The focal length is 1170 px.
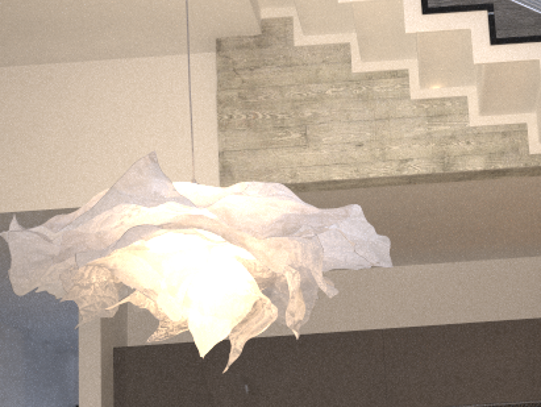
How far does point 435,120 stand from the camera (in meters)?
6.00

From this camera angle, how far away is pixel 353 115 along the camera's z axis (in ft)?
19.9

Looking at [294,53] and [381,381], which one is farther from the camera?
[381,381]

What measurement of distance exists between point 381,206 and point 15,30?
2106mm

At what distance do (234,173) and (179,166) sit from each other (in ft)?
1.28

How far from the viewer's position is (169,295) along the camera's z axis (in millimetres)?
3308

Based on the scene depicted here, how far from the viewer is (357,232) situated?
349 centimetres

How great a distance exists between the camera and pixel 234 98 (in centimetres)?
618

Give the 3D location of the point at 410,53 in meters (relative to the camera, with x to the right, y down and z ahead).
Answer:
(0.72, -0.77, 6.01)

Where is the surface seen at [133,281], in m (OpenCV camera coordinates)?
(-0.37, 0.22, 3.28)

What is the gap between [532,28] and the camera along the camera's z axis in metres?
6.06

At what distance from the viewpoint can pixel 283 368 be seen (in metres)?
7.48

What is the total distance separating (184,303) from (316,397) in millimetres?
4221

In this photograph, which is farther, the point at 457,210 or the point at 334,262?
the point at 457,210

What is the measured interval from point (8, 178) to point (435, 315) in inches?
116

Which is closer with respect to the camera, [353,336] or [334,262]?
[334,262]

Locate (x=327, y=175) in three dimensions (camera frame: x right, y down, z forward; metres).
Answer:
(0.29, -0.14, 6.00)

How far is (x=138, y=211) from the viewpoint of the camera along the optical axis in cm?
355

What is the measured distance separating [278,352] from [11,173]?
209 centimetres

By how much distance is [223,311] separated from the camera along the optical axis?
3.36 meters

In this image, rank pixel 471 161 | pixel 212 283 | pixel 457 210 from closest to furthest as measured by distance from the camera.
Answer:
pixel 212 283 → pixel 471 161 → pixel 457 210

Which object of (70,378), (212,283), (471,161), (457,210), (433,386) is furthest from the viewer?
(70,378)

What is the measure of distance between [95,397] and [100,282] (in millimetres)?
3921
